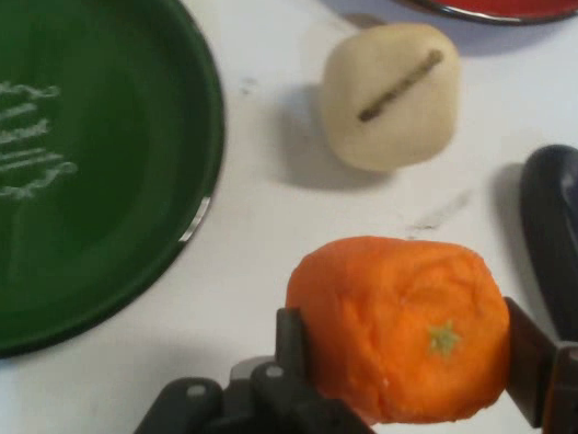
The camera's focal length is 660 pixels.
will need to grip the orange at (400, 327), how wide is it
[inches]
1.9 inches
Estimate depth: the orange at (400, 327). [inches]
6.0 inches
